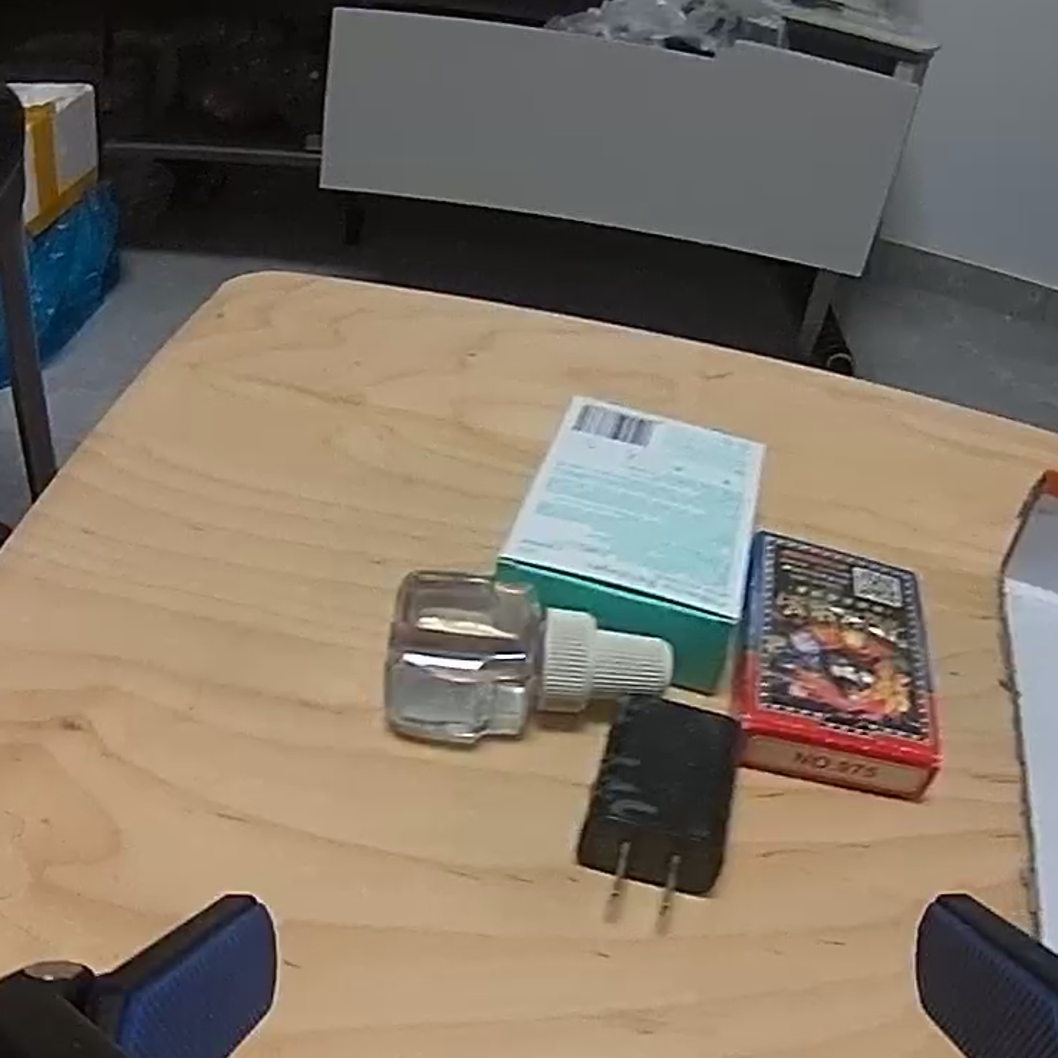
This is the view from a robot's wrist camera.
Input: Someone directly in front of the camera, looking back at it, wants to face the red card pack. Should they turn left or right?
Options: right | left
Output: left
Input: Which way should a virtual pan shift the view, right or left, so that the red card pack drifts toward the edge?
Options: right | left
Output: left
